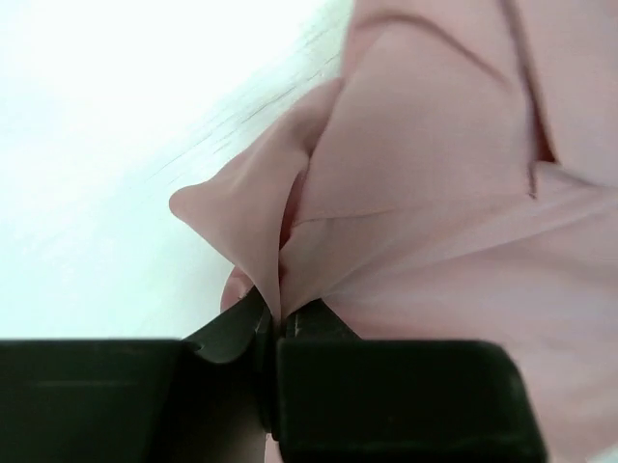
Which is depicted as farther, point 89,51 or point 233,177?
point 89,51

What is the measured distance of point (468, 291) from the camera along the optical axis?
207mm

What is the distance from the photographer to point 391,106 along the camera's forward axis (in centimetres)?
17.5

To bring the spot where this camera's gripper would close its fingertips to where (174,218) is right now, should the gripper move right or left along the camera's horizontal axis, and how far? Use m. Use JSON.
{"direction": "left", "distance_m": 0.073}

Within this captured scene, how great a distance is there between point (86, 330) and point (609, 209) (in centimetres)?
32.8

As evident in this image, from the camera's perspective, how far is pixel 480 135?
0.18 metres

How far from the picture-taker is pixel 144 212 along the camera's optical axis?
23.0 centimetres

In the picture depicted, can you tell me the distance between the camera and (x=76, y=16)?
0.622 feet

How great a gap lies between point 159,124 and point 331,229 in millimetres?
120

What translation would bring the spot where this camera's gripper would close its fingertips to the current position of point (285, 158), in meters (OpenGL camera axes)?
(-0.002, 0.049, -0.013)

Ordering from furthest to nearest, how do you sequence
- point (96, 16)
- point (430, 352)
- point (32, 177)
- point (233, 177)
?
point (32, 177) → point (96, 16) → point (233, 177) → point (430, 352)

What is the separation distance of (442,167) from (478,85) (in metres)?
0.04

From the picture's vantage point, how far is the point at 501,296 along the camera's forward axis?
21.3 centimetres

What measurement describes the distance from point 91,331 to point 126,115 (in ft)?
0.49

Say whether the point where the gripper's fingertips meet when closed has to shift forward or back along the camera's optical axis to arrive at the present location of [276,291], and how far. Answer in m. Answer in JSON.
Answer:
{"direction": "back", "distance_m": 0.035}

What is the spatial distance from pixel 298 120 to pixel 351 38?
0.172 feet

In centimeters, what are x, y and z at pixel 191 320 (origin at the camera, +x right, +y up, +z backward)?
(-7.6, -5.9, -26.1)

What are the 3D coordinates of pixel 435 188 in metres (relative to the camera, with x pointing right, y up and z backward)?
(0.064, 0.023, -0.183)

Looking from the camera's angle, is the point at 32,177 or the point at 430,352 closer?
the point at 430,352

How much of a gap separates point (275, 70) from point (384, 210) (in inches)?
3.92

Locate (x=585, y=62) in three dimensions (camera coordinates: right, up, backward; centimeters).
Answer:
(13.4, 8.2, -17.7)

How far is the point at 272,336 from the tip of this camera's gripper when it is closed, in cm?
6.4

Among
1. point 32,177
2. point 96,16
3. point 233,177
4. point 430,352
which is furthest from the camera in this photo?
point 32,177

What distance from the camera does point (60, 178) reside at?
8.62 inches

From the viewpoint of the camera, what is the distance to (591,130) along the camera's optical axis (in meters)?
0.18

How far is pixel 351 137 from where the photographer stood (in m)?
0.17

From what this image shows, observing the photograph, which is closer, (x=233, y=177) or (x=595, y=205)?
(x=233, y=177)
